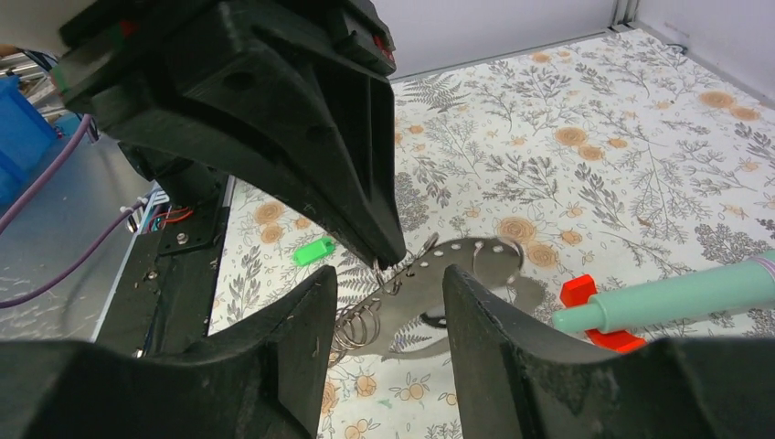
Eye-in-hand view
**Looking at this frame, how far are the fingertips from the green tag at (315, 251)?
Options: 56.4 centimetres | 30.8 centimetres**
30.8 centimetres

